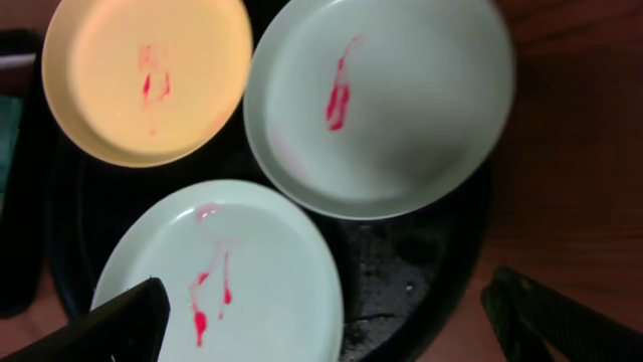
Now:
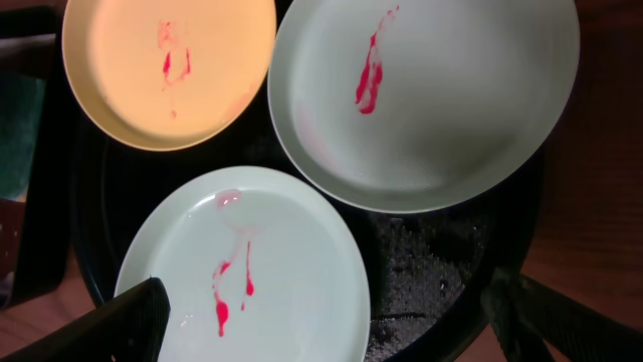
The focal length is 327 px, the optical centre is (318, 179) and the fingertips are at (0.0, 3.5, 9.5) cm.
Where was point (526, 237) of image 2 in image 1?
[480, 239]
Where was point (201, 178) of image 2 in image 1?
[180, 192]
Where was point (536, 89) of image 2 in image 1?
[482, 105]
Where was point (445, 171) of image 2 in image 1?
[409, 180]
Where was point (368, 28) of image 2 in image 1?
[335, 53]
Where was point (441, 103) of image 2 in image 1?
[403, 119]
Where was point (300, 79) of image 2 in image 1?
[275, 100]
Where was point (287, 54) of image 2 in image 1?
[263, 76]
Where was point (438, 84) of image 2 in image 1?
[400, 103]
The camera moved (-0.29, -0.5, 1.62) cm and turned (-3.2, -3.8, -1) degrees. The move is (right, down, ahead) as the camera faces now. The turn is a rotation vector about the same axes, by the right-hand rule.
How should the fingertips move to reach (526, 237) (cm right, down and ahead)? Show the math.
Same point in image 1: (480, 239)
Lens distortion: small
With the camera's turn undone = (480, 239) rotated by (3.2, 3.8, 1) degrees = (505, 225)
Disparity in x = 505 - 526 = -21 px
Pixels from centre = 505 - 318 = 187 px
Depth = (focal length * move right - pixels from centre * move ahead) / disparity = (327 * (-0.29) - 187 * 1.62) / (-21) = (-94.83 - 302.94) / (-21) = -397.77 / (-21) = 18.9 cm
Right of the camera = (x - centre x) * depth / focal length = (526 - 318) * 18.9 / 327 = 12.0 cm
Down from the camera = (y - centre y) * depth / focal length = (237 - 179) * 18.9 / 327 = 3.4 cm
From the fingertips = (right, down, depth) - fingertips = (12.0, 3.4, 18.9) - (0.0, 3.5, 9.5) = (12.0, -0.1, 9.4) cm
If I closed now, would that point be between the fingertips? no
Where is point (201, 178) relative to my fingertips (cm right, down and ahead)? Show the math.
Same point in image 1: (180, 192)
Lens distortion: small
With the camera's turn undone = (180, 192) rotated by (3.2, 3.8, 1) degrees = (205, 171)
Disparity in y = 171 - 178 = -7 px, too small to triangulate
Depth ≈ 23.9 cm
Right of the camera = (x - centre x) * depth / focal length = (201 - 318) * 23.9 / 327 = -8.6 cm
Down from the camera = (y - centre y) * depth / focal length = (178 - 179) * 23.9 / 327 = -0.1 cm
From the fingertips = (right, down, depth) - fingertips = (-8.6, -0.1, 23.9) - (0.0, 3.5, 9.5) = (-8.6, -3.6, 14.4) cm
If I closed now, would that point be between the fingertips? no
